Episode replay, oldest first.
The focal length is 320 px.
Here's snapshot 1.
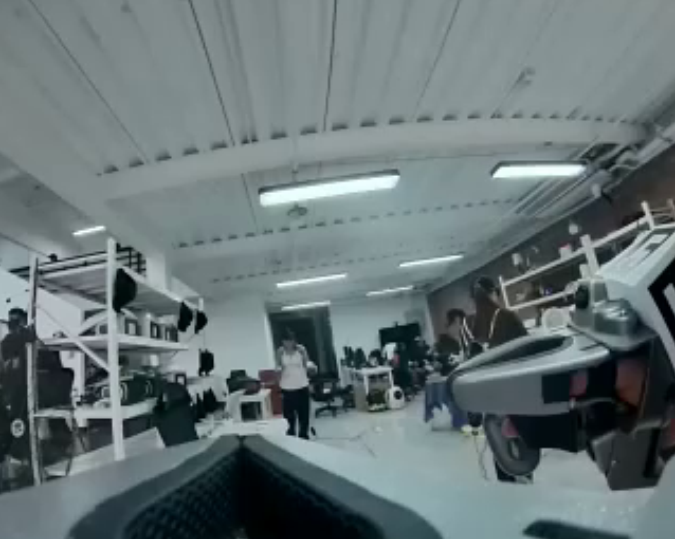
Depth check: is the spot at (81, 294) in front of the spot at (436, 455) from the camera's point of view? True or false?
true
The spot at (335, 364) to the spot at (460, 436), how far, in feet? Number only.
9.0
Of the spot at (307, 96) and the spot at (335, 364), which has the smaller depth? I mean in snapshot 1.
spot at (307, 96)
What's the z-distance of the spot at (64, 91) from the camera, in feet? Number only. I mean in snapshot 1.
4.5
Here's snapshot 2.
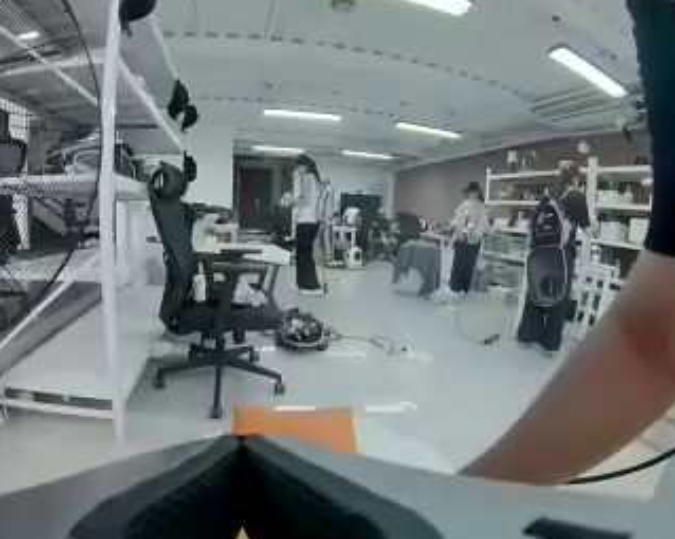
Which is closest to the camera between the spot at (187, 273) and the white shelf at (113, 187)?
white shelf at (113, 187)
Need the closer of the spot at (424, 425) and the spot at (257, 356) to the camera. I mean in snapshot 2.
spot at (424, 425)
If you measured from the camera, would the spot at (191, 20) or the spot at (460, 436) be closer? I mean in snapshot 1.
spot at (191, 20)
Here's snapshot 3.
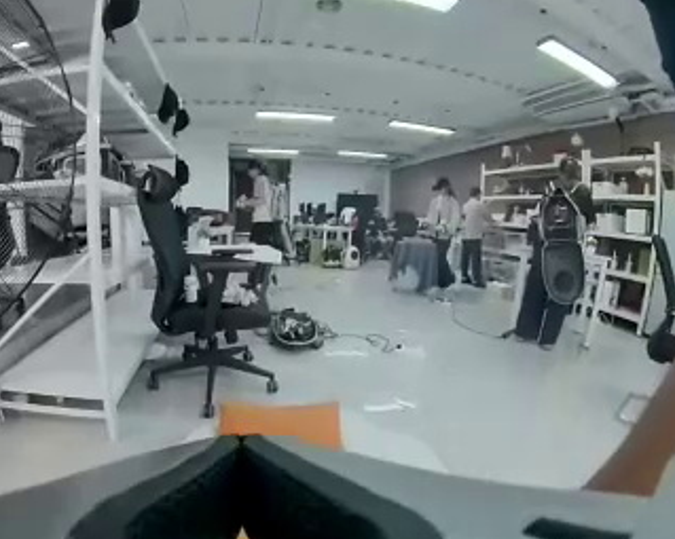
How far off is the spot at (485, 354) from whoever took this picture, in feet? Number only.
8.3
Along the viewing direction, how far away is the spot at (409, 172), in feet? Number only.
20.8
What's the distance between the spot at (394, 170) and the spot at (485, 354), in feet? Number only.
15.3
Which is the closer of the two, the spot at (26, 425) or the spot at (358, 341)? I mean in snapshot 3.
spot at (26, 425)
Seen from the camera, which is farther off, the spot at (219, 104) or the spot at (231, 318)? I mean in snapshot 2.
spot at (219, 104)
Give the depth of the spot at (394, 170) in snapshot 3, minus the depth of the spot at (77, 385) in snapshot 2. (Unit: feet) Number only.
17.7
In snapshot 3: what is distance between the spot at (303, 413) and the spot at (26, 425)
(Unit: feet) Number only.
4.2
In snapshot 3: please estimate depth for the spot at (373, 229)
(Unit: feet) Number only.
19.7
